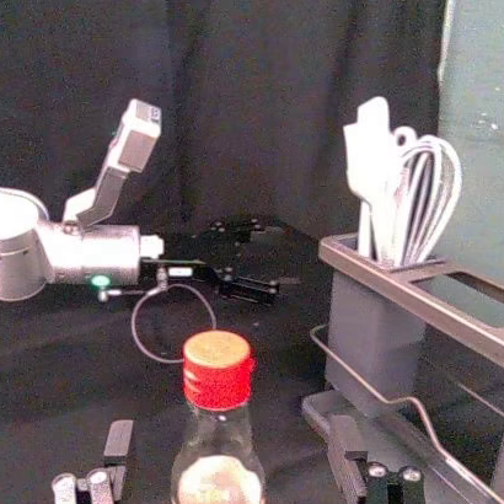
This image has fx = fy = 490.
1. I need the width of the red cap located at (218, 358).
3.0cm
